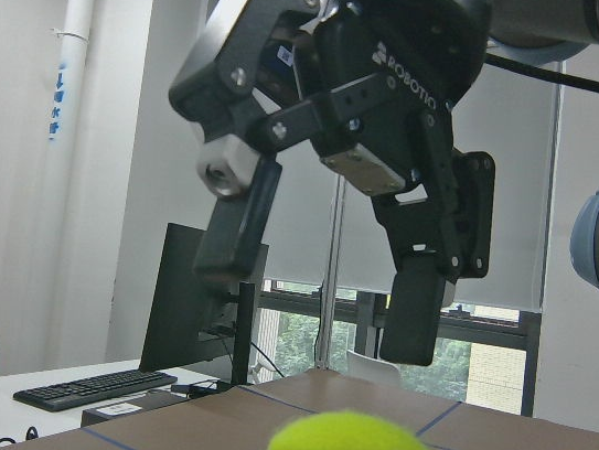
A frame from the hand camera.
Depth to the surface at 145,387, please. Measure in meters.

1.396

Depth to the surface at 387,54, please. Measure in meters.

0.198

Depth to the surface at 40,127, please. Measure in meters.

2.679

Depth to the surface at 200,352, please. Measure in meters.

1.236

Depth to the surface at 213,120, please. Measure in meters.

0.153

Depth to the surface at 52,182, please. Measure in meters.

2.496

